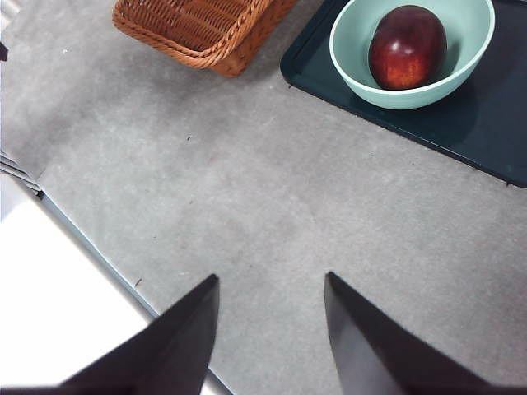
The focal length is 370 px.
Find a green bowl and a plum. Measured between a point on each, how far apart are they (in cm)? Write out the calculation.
Green bowl: at (353, 71), depth ≈ 32.0 cm
Plum: at (406, 46), depth ≈ 28.4 cm
Offset across the image ≈ 3.3 cm
Depth offset = 32.0 - 28.4 = 3.6 cm
Total distance = sqrt(offset across the image^2 + depth offset^2) = sqrt(3.3^2 + 3.6^2) = 4.9 cm
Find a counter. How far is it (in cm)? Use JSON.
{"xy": [246, 197], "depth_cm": 35.3}
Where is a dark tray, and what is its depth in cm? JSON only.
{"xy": [494, 139], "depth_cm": 29.0}
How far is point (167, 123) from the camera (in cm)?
42.7
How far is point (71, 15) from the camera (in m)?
0.587
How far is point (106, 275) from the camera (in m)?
0.385
